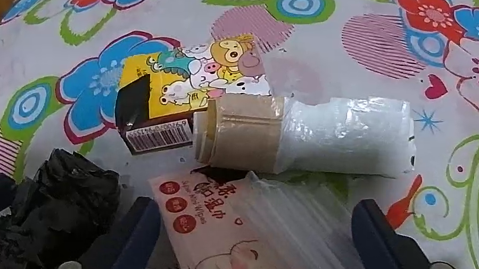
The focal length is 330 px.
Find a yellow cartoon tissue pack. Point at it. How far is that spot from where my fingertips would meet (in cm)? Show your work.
Where the fingertips would meet: pixel (258, 210), depth ≈ 12.9 cm
Yellow cartoon tissue pack: pixel (165, 87), depth ≈ 15.1 cm
Ahead = object depth − fingertip depth = 15.1 − 12.9 = 2.2 cm
Right of the fingertips ≈ -4.4 cm
Down from the fingertips ≈ -5.1 cm
Distance = √(ahead² + right² + down²) = √(2.2² + (-4.4)² + (-5.1)²) = 7.1 cm
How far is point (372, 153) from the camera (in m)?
0.130
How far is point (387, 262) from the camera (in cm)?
7.8
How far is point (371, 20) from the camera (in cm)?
20.9
